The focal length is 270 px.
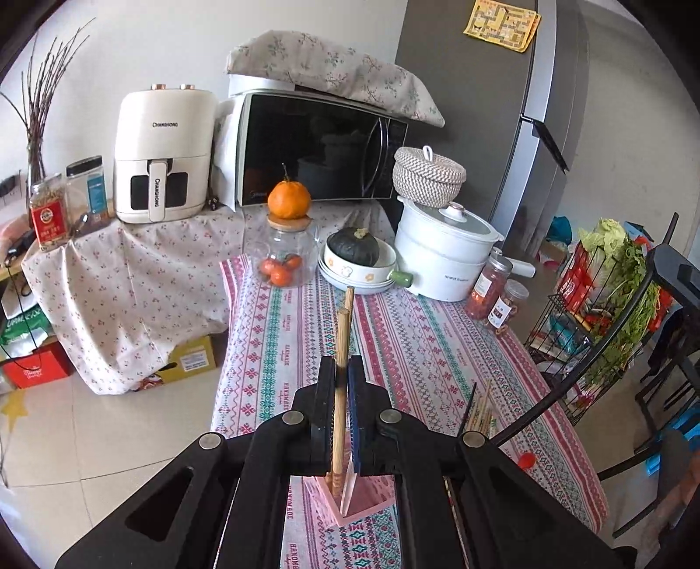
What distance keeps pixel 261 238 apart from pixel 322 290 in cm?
16.0

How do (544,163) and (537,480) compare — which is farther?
(544,163)

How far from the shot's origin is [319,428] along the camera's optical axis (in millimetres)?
75

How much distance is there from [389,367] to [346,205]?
1.625 ft

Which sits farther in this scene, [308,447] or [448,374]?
[448,374]

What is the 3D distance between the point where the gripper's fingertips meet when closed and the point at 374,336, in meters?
0.342

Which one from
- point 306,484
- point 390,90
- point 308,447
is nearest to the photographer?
point 308,447

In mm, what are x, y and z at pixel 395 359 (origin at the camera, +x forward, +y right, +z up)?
(429, 88, -104)

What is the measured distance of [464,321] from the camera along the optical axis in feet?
1.801

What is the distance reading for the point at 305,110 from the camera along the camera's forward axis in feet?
1.520

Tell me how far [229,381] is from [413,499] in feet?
1.133

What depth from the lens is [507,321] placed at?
49.8 cm

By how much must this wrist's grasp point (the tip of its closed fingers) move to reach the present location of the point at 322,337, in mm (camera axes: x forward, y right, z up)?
(308, -32, -34)

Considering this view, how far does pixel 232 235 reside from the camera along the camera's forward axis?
59.0 centimetres

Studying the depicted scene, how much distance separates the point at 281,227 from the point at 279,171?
0.155 m

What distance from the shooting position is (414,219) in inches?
20.73

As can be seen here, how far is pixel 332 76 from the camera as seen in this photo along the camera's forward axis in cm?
42.2

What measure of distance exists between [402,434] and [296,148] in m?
0.585

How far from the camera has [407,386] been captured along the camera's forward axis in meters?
0.387

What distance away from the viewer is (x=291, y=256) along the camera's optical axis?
566mm

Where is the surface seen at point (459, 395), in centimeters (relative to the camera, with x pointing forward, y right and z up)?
(38.5, 19.0, -16.1)

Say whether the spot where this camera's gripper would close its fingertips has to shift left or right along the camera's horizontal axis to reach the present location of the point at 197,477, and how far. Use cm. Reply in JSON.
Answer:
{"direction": "left", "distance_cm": 3.6}

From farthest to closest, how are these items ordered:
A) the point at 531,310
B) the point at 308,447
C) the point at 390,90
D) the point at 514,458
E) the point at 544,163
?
the point at 531,310
the point at 544,163
the point at 390,90
the point at 514,458
the point at 308,447

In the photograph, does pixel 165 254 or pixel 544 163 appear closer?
pixel 165 254

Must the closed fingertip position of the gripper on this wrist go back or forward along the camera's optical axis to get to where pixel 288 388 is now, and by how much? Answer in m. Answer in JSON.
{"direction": "forward", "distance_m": 0.214}

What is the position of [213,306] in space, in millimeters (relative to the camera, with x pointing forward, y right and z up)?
(659, -342, -29)

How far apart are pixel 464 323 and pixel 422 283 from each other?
0.424ft
